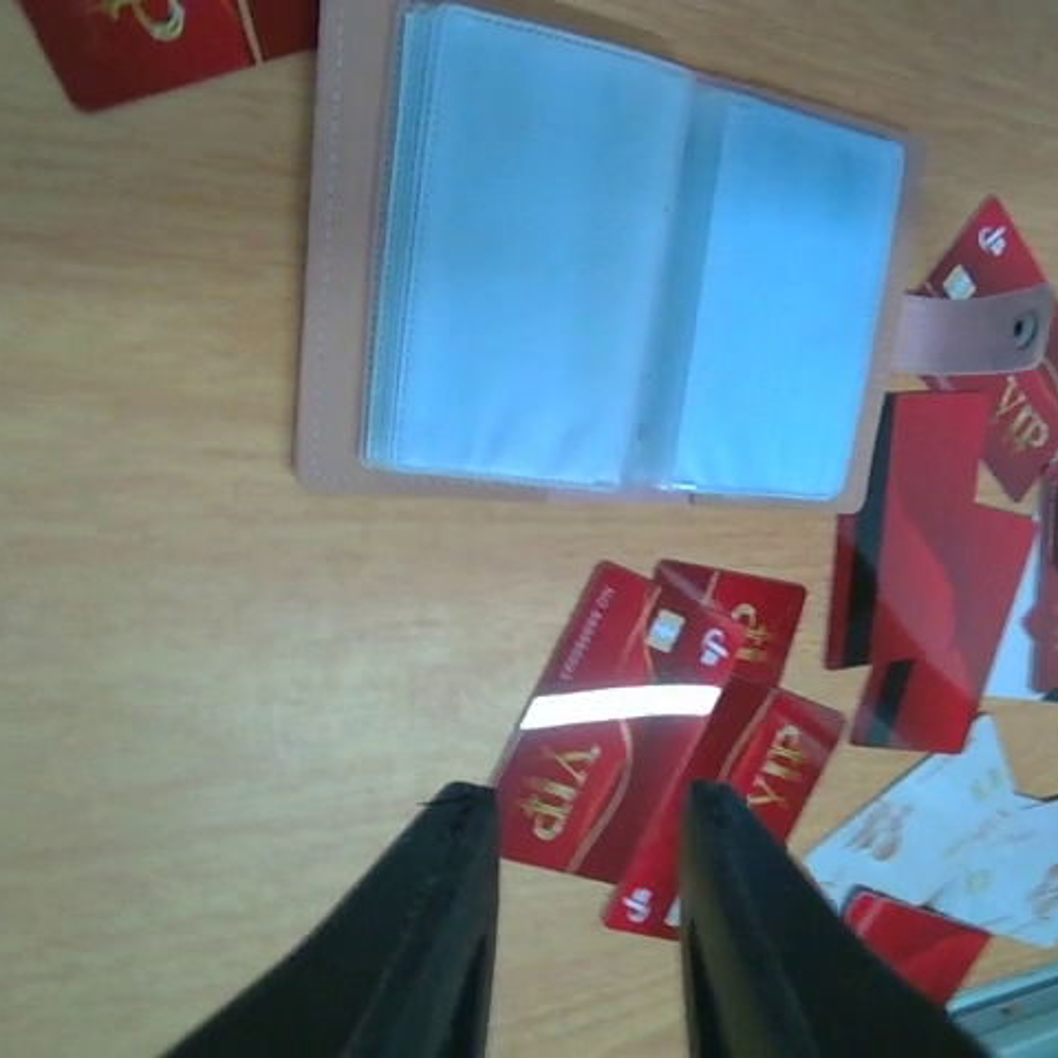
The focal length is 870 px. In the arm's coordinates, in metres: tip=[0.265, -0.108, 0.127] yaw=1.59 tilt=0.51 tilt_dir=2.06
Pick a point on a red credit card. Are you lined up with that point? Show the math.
Red credit card: at (113, 54)
Spot straight below the gripper: (364, 559)
Error right in the image ≈ -0.042 m
Error up in the image ≈ 0.102 m
Image right, in the arm's axes = (cos(yaw), sin(yaw)) = (cos(1.59), sin(1.59)) = (-0.019, 1.000)
Image up, in the arm's axes = (-sin(yaw), cos(yaw)) = (-1.000, -0.019)
Move = error right × image right + error up × image up = -0.042 × (-0.019, 1.000) + 0.102 × (-1.000, -0.019) = (-0.101, -0.044) m
Target = tip + move = (0.265, -0.108) + (-0.101, -0.044) = (0.164, -0.152) m
Length of the move = √((-0.101)² + (-0.044)²) = 0.110 m
Lined up (within 0.02 m)? 0.110 ≥ 0.02, so no
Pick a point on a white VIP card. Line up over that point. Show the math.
White VIP card: at (1019, 882)
Spot straight below the gripper: (364, 559)
Error right in the image ≈ 0.244 m
Error up in the image ≈ -0.158 m
Image right, in the arm's axes = (cos(yaw), sin(yaw)) = (cos(1.59), sin(1.59)) = (-0.019, 1.000)
Image up, in the arm's axes = (-sin(yaw), cos(yaw)) = (-1.000, -0.019)
Move = error right × image right + error up × image up = 0.244 × (-0.019, 1.000) + (-0.158) × (-1.000, -0.019) = (0.153, 0.247) m
Target = tip + move = (0.265, -0.108) + (0.153, 0.247) = (0.418, 0.139) m
Length of the move = √(0.153² + 0.247²) = 0.291 m
Lined up before moving (within 0.02 m)? 0.291 ≥ 0.02, so no
